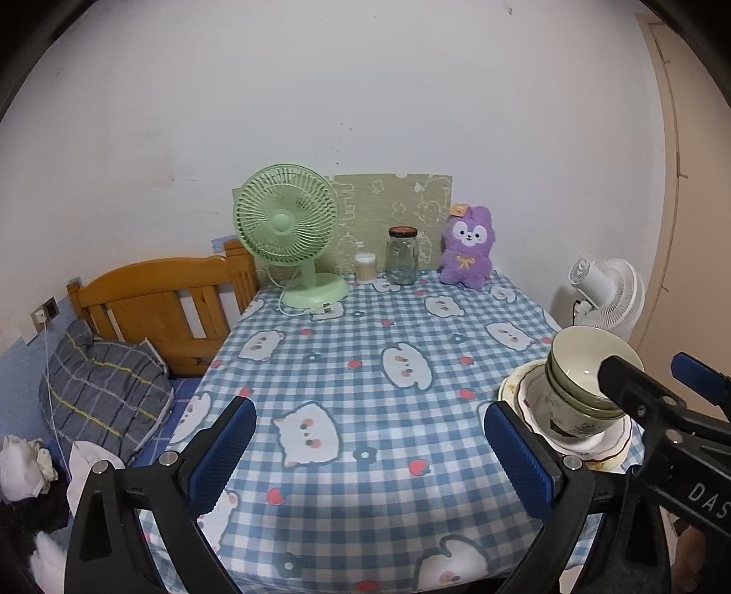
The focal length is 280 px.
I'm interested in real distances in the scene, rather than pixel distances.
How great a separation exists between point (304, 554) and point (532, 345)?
49.3 centimetres

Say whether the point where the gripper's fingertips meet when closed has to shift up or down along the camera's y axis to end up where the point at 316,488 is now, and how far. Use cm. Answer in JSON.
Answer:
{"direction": "down", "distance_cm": 15.0}

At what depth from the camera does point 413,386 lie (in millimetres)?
401

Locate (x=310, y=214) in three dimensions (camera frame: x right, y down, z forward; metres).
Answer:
(-0.107, -0.193, 0.486)

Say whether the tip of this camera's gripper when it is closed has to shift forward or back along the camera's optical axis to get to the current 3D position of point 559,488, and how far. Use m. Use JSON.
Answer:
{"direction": "back", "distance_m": 0.076}

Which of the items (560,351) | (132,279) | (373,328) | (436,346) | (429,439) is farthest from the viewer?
(132,279)

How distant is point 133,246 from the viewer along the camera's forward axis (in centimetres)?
66.7

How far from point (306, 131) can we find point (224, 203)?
0.964 feet

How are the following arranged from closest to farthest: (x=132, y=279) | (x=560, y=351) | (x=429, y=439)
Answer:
(x=560, y=351), (x=429, y=439), (x=132, y=279)

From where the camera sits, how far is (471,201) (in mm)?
695

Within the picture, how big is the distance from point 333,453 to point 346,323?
0.973 feet

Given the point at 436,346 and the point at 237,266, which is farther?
the point at 237,266

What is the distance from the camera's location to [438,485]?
0.261 metres

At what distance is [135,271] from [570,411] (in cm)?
111.3

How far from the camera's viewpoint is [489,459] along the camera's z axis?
0.281 metres

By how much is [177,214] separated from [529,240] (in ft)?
3.531

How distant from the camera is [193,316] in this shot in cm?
80.6

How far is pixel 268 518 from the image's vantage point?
0.227 meters

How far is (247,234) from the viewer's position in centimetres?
50.9

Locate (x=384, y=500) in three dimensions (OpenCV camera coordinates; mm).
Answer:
(16, 189, 251)

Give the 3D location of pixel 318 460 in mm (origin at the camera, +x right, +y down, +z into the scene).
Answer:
(-59, 166, 297)

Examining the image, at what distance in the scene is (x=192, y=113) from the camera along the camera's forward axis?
50.1cm

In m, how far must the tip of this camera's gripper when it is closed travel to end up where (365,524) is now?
0.195

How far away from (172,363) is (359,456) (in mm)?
939

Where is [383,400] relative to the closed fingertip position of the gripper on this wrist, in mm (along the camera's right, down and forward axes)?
(21, 77, 250)

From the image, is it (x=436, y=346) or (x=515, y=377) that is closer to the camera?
(x=515, y=377)

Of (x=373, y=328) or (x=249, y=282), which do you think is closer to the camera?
(x=373, y=328)
